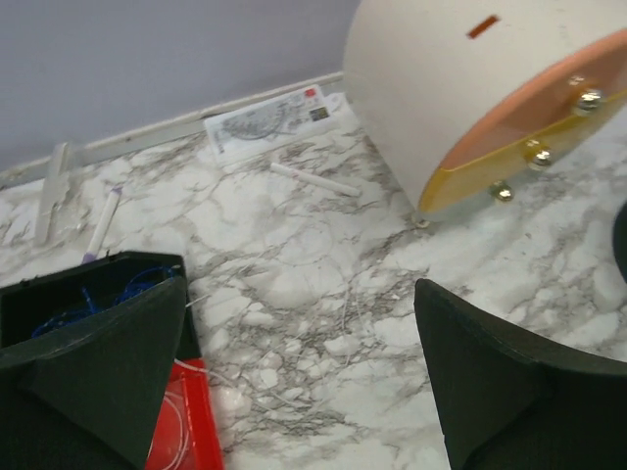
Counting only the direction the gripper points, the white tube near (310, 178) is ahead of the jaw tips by 0.303 metres.
